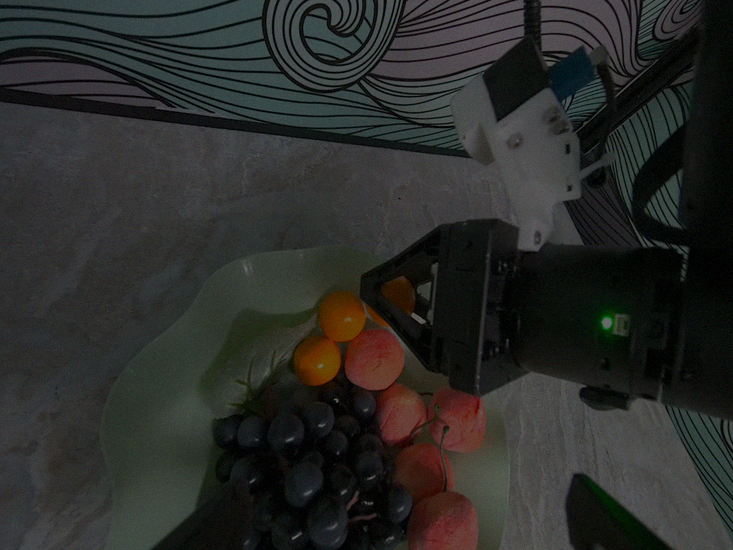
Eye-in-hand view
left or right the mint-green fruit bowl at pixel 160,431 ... left
